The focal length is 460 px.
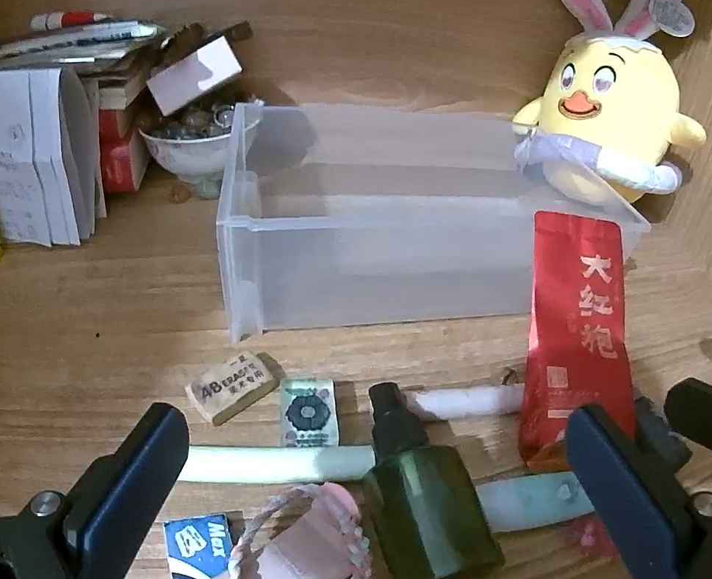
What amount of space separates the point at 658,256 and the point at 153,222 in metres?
0.447

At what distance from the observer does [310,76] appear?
0.404 metres

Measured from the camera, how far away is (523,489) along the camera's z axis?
0.175 metres

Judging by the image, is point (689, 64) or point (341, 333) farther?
point (689, 64)

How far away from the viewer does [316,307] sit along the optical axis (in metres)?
0.244

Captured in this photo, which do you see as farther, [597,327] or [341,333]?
[341,333]

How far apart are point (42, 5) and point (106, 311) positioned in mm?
311

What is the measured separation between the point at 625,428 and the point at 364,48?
389mm

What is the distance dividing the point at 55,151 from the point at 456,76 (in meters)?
0.382

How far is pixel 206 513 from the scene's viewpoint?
16.9 centimetres

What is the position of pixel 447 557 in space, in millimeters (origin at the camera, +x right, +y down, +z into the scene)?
(30, 92, 134)

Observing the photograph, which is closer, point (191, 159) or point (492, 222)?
point (492, 222)

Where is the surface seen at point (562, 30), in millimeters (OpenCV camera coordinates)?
(226, -287, 406)

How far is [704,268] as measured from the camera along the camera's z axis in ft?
1.180

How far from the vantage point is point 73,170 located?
26.0 cm

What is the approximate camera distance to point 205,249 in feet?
1.002

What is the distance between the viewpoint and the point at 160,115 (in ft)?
1.068
